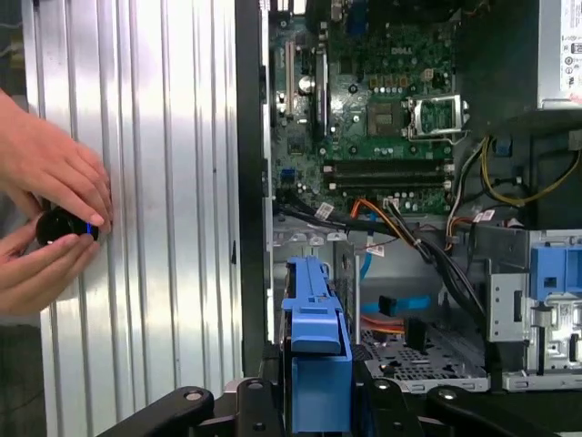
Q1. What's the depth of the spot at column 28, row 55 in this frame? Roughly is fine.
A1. 45 centimeters.

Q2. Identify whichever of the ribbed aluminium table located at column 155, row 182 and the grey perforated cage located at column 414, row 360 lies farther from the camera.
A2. The ribbed aluminium table.

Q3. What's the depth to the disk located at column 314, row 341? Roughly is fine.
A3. 13 centimeters.

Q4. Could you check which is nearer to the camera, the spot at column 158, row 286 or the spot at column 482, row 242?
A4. The spot at column 482, row 242.

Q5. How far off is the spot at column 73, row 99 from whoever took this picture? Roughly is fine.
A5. 46 centimeters.

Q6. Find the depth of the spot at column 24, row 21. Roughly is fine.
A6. 45 centimeters.

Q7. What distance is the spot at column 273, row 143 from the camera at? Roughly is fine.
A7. 44 centimeters.

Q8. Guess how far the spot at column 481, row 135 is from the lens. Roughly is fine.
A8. 42 centimeters.

